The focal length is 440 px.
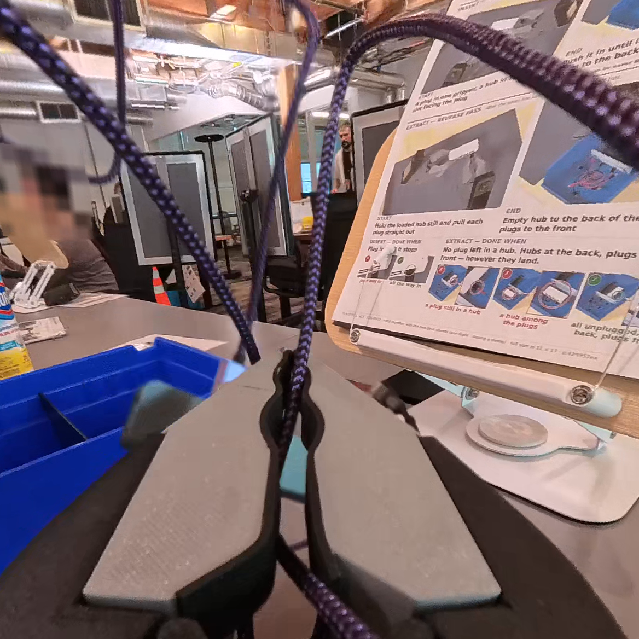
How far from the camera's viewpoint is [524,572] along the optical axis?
0.209ft

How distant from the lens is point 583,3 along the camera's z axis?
38.8 centimetres

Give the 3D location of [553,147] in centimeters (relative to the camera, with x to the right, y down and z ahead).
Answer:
(16.5, -11.6, 35.3)

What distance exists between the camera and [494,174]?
381 mm

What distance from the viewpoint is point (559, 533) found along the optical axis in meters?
0.31

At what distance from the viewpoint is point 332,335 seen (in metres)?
0.46

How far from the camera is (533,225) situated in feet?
1.12

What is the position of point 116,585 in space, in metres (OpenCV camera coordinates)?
(-0.030, 0.040, 0.058)

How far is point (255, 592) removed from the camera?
2.58 inches

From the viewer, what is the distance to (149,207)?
136.8 centimetres

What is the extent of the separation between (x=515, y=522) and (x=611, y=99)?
0.06 meters

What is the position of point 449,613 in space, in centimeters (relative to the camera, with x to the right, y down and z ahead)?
(1.8, 4.2, 5.7)

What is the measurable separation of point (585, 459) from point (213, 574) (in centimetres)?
42.7

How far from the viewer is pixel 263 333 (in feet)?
2.93
